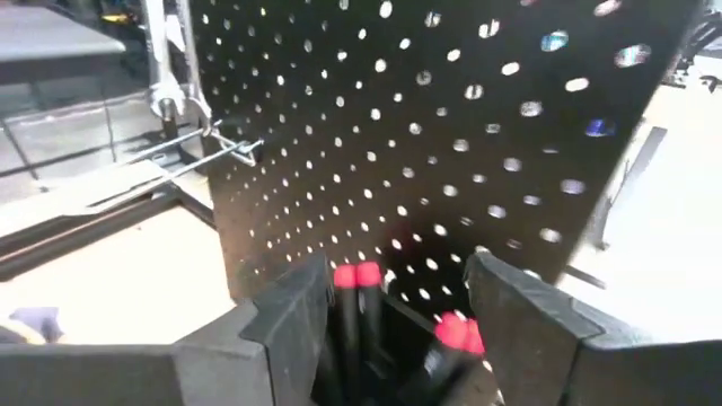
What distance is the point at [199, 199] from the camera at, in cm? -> 62.7 centimetres
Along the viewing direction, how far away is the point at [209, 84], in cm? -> 28.2 centimetres
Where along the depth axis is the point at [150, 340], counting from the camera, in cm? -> 41.6 centimetres
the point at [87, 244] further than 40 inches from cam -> No
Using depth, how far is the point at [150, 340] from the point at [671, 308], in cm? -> 189.5 centimetres
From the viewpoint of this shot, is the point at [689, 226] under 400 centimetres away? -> Yes
